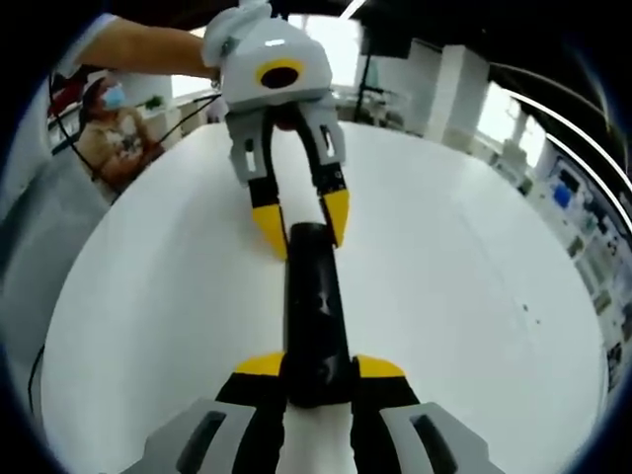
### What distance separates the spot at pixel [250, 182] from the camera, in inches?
5.9 inches

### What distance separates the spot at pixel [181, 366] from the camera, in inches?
4.2 inches

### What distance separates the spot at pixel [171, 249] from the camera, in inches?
6.9 inches

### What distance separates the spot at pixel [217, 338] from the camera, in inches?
5.0 inches

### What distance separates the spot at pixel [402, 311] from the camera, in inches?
6.2 inches

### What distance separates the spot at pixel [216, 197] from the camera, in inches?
9.3 inches

